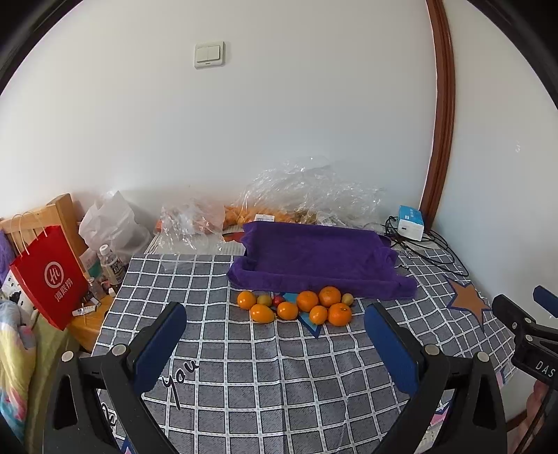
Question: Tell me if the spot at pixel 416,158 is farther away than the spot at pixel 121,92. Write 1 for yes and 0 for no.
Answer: 1

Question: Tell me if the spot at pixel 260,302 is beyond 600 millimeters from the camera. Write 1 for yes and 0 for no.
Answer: 0

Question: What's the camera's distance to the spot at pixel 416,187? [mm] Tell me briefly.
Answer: That's 674 millimeters.

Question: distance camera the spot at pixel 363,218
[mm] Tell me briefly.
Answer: I'd say 631 millimeters.

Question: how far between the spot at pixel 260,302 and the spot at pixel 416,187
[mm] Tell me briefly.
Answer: About 720 millimeters apart.

